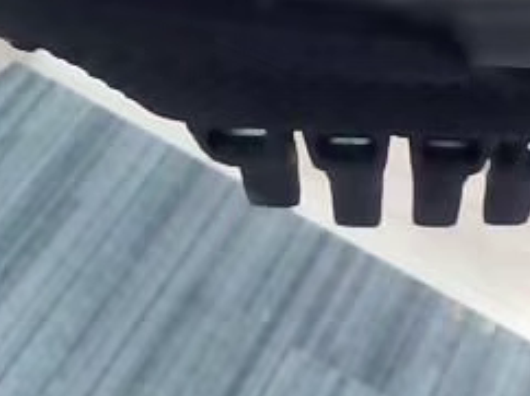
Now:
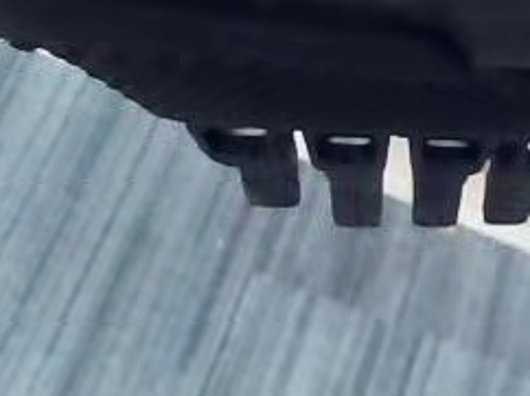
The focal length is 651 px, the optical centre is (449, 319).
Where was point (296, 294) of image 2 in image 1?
[329, 373]
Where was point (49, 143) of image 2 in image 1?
[124, 203]
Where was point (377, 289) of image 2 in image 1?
[408, 378]
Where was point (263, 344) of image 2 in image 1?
out of view
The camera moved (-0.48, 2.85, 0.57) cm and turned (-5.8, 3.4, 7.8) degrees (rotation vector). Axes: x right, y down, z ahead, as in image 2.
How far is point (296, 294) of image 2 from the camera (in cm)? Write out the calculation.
Same point in image 1: (329, 373)
Lens distortion: small
With the camera's turn undone = (329, 373) rotated by (5.8, -3.4, -7.8) degrees = (293, 326)
Parallax in y = 326 - 294 = 32 px
Pixels from centre = 326 - 319 = 7 px
Depth = (focal length × move down - pixels from centre × move ahead) / parallax = (651 × 2.85 - 7 × 0.57) / 32 = (1855.35 - 3.99) / 32 = 1851.36 / 32 = 57.9 cm
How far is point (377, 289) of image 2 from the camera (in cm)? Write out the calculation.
Same point in image 1: (408, 378)
Lens distortion: small
With the camera's turn undone = (408, 378) rotated by (5.8, -3.4, -7.8) degrees = (373, 320)
Parallax in y = 320 - 289 = 31 px
Pixels from centre = 320 - 319 = 1 px
Depth = (focal length × move down - pixels from centre × move ahead) / parallax = (651 × 2.85 - 1 × 0.57) / 31 = (1855.35 - 0.57) / 31 = 1854.78 / 31 = 59.8 cm
